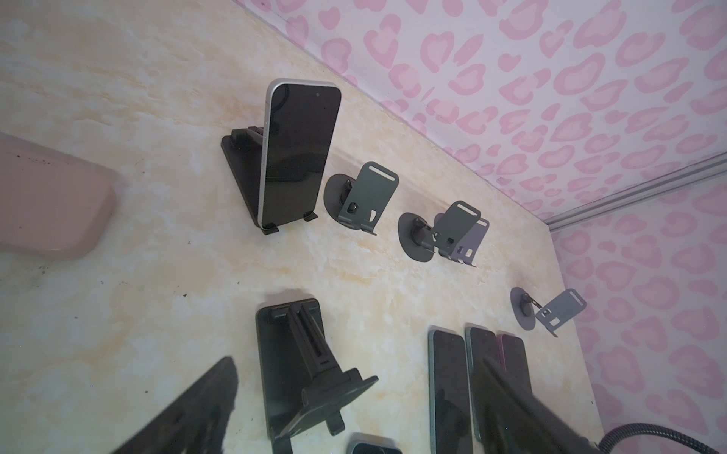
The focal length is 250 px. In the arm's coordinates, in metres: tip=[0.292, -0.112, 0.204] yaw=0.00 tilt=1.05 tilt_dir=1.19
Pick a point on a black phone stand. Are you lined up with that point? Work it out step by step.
Black phone stand: at (357, 199)
Going straight down, the gripper lands at: (239, 369)
Offset right in the picture ≈ 0.101 m
Offset up in the picture ≈ 0.181 m
Picture right, in the arm's axes = (cos(yaw), sin(yaw)) = (cos(0.00), sin(0.00)) = (1.000, 0.000)
Picture up, in the arm's axes = (-sin(yaw), cos(yaw)) = (0.000, 1.000)
Move = offset right × picture right + offset up × picture up = 0.101 × (1.000, 0.000) + 0.181 × (0.000, 1.000) = (0.101, 0.181) m
Goal = tip + move = (0.292, -0.112) + (0.101, 0.181) = (0.393, 0.069) m
Length of the move = √(0.101² + 0.181²) = 0.207 m
Lined up (within 0.02 m)? 0.207 ≥ 0.02, so no
